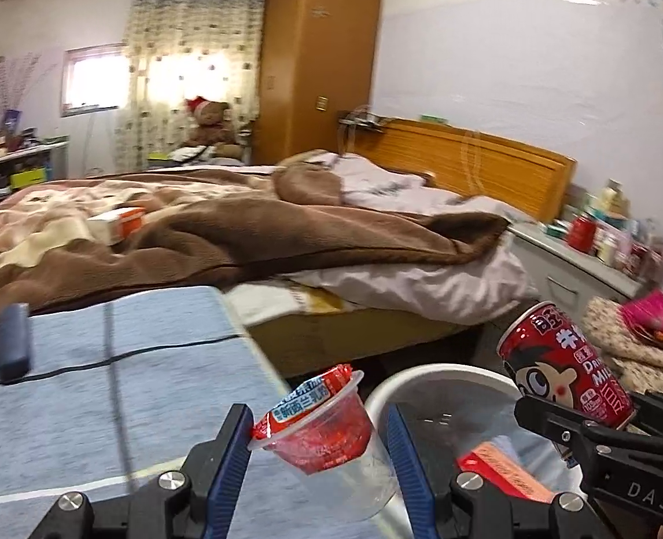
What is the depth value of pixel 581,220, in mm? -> 763 millimetres
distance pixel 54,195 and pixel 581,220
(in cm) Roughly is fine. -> 185 centimetres
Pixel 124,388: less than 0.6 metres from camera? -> Yep
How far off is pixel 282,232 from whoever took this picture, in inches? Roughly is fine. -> 29 inches
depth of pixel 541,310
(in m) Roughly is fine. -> 0.17 metres
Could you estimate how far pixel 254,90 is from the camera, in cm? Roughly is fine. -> 239 centimetres
